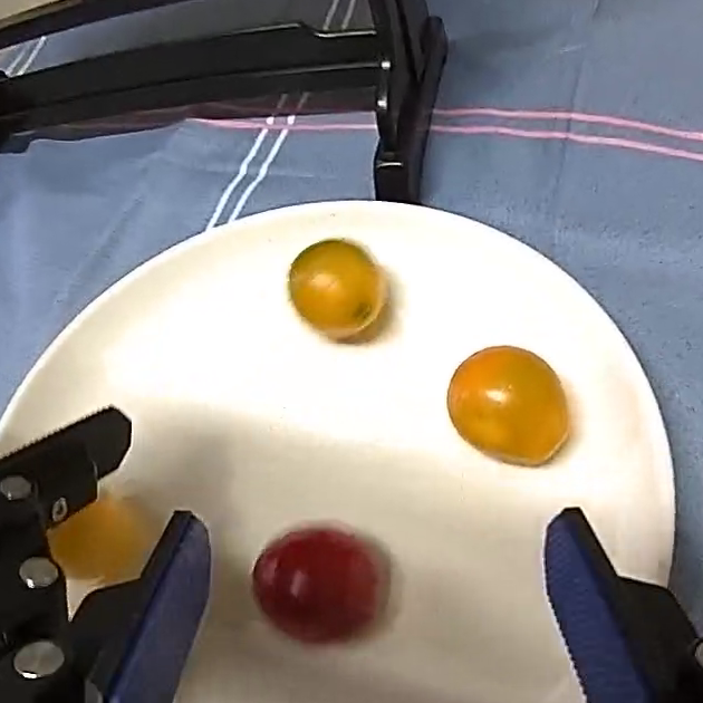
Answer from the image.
Compared with the spot now at the image centre, does the orange fruit at 504,398 slip out of the picture later or earlier when the camera turns left?
earlier
As a diptych made by cutting this image in two, which panel shows the orange fruit at 504,398, right or left?
right
